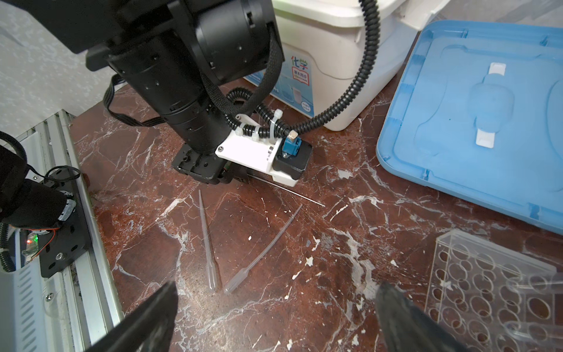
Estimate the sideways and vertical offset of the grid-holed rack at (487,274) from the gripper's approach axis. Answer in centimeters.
Right by 21.6 cm and down by 8.3 cm.
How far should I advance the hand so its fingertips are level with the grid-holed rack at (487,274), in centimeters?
7.2 cm.
